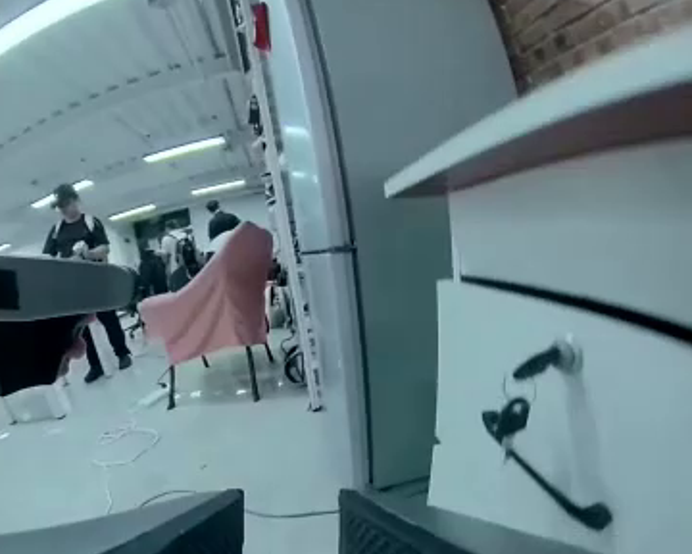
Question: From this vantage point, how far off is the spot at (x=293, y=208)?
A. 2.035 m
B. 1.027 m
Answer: B. 1.027 m

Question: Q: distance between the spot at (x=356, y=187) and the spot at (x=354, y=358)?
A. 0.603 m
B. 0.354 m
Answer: B. 0.354 m

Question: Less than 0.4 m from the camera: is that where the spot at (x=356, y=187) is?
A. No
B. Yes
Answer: A. No

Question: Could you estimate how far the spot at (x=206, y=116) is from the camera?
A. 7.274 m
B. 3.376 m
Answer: B. 3.376 m

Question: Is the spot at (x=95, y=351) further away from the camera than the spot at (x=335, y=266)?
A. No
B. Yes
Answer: B. Yes

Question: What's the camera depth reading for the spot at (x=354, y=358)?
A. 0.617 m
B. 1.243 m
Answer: A. 0.617 m

